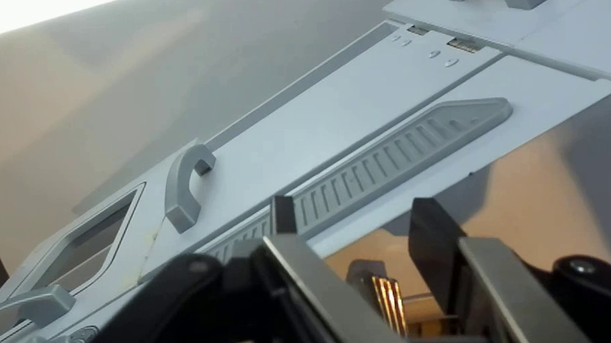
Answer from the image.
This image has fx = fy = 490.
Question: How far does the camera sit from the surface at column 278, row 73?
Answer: about 60.6 centimeters

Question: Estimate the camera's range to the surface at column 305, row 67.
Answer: about 60.5 centimeters

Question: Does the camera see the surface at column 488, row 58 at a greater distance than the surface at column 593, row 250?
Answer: yes

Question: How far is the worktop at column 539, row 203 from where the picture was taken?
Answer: about 18.7 centimeters

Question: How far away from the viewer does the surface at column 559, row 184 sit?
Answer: about 18.5 centimeters

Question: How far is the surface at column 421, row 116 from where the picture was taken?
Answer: about 24.2 centimeters

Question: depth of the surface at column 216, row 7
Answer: about 57.3 centimeters

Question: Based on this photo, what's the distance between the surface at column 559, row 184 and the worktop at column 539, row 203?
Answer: about 0.9 centimeters

